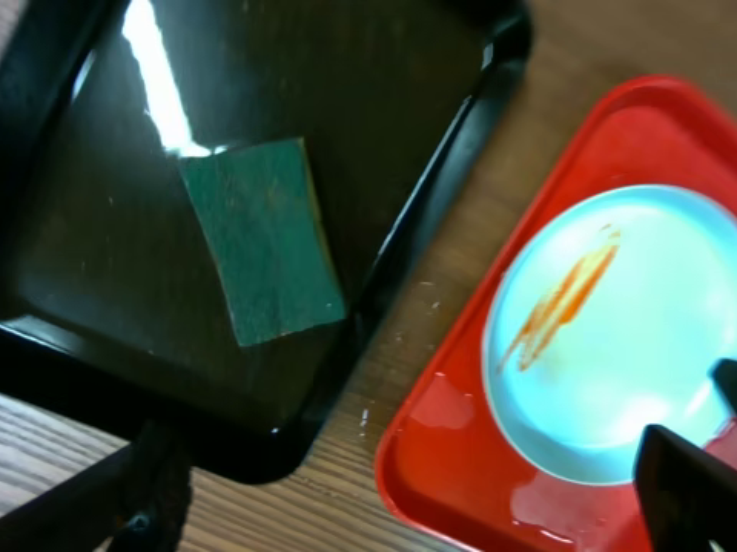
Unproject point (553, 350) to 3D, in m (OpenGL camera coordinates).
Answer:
(0.114, -0.046, -0.297)

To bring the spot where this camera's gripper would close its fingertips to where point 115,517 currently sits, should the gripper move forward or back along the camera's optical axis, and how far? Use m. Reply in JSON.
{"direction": "back", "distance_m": 0.018}

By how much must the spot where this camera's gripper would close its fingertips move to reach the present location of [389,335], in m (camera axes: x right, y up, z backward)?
(0.005, 0.000, -0.193)

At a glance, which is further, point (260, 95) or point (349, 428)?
point (349, 428)

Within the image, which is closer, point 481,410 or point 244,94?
point 244,94

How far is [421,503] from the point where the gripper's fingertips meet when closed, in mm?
242

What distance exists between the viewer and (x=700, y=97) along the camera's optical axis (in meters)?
0.263

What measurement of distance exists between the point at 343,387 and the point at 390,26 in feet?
0.614

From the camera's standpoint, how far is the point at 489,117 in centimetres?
25.9

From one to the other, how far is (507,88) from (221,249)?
16.3 cm

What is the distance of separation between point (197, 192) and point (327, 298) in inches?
3.00

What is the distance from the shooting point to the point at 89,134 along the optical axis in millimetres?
250

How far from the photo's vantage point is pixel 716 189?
29.0 cm

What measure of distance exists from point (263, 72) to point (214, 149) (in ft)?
0.149

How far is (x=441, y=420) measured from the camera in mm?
301

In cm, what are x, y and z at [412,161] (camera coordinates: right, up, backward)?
(2.4, 6.2, -26.8)

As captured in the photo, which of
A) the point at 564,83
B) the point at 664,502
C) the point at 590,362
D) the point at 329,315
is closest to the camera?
the point at 664,502

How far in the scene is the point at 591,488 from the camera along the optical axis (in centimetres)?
32.3

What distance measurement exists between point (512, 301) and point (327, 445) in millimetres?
138

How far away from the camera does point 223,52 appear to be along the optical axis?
249 mm

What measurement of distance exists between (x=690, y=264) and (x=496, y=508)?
0.655 feet

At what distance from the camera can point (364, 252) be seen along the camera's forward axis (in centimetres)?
27.5

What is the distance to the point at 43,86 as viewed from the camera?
233 millimetres

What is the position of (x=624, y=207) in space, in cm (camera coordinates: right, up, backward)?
(14.9, 4.0, -27.7)

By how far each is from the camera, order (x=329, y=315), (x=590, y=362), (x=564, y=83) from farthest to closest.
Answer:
1. (x=590, y=362)
2. (x=564, y=83)
3. (x=329, y=315)

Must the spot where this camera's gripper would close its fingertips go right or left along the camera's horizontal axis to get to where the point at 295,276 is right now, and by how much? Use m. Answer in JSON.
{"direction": "left", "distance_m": 0.042}

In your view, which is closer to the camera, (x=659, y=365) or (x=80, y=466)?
(x=80, y=466)
